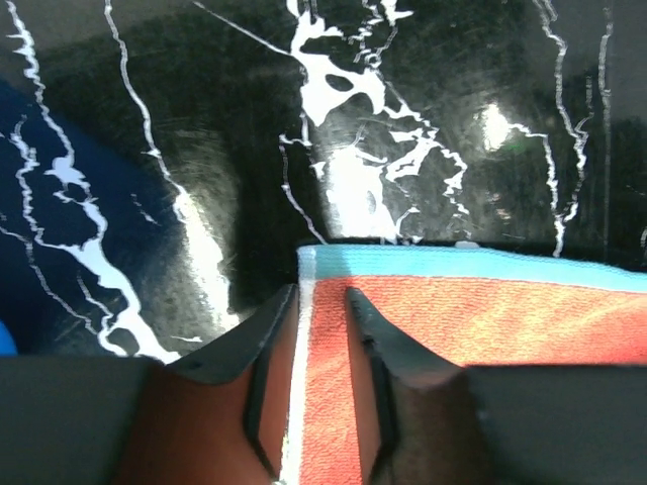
**Tell me how far into the scene the point at (389,410) sits, measured from the camera. Report lengths in cm.**
4.8 centimeters

**Tell me how far into the scene the point at (625,18) sits, measured from the camera. Report lengths in cm.**
13.5 centimeters

**Tell me how far into the scene the point at (456,199) sits, measured from the camera. Report lengths in cm.**
14.9 centimeters

**Tell me how far into the scene the point at (329,256) sits, measured from the camera. Report lengths in cm.**
14.8 centimeters

**Tell me how far into the scene the point at (398,468) sits, measured from the camera. Report lengths in cm.**
5.6 centimeters

**Tell me how far into the scene the point at (478,159) sits, measured from the camera. Report lengths in cm.**
14.5 centimeters

